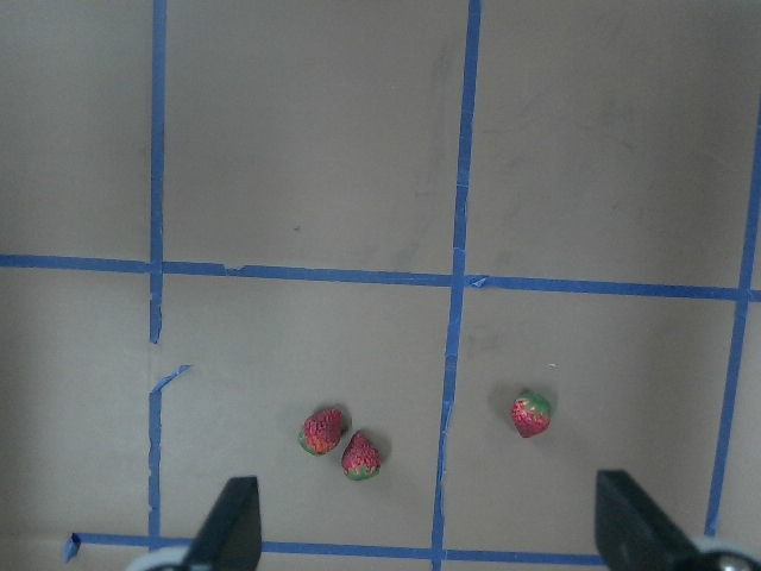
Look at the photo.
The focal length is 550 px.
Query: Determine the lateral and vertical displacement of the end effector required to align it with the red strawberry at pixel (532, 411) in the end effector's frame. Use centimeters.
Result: 10.4 cm right, then 6.8 cm down
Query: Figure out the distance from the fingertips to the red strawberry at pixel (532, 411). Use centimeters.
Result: roughly 29.9 cm
